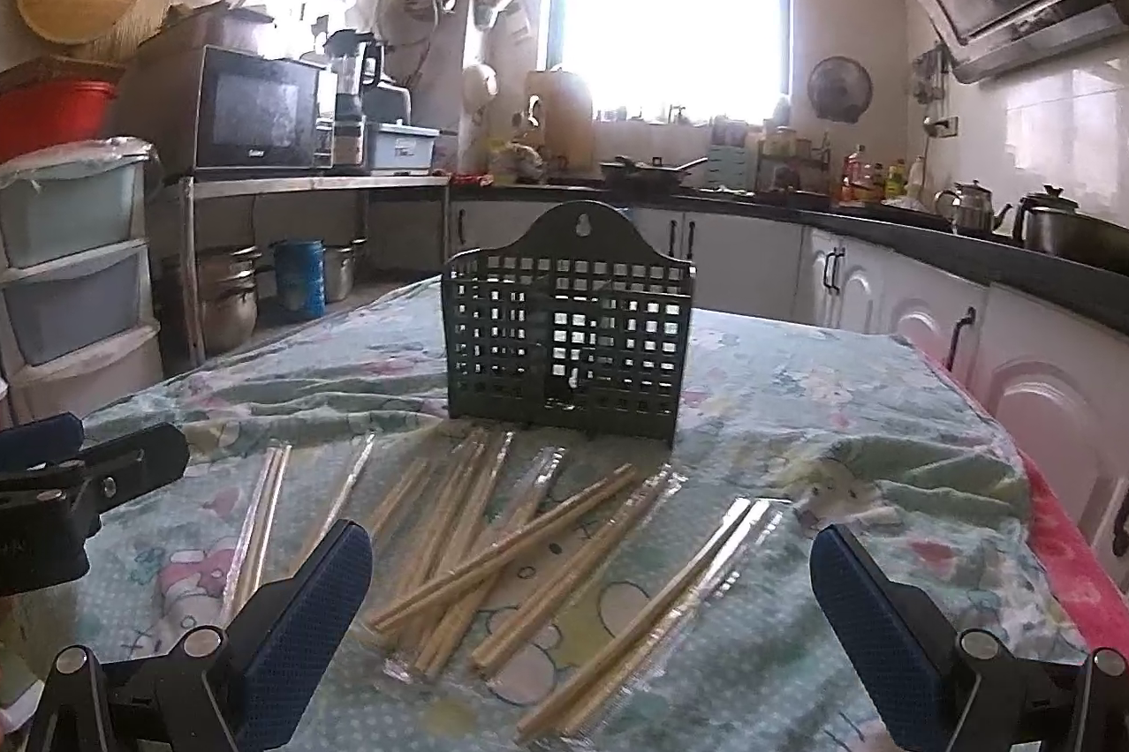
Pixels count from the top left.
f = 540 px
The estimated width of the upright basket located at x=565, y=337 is 7 inches.
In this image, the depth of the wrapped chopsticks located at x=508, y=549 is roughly 10 inches.
